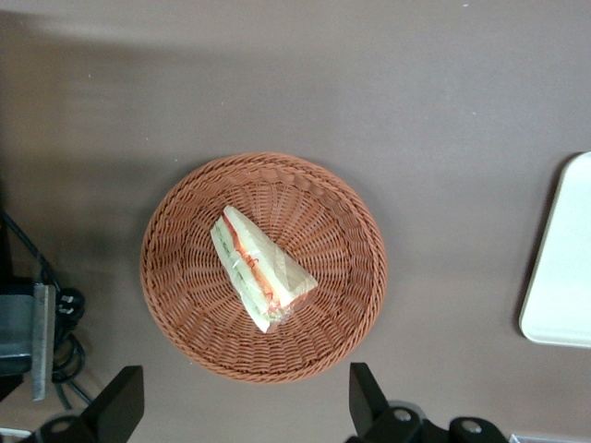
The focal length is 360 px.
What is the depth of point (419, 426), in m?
0.099
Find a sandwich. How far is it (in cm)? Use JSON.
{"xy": [259, 268], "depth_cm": 37.3}
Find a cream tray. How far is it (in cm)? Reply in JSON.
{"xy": [563, 268], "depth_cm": 47.8}
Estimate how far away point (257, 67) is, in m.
0.418
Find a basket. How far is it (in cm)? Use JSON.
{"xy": [180, 208], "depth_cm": 41.2}
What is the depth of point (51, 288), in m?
0.408
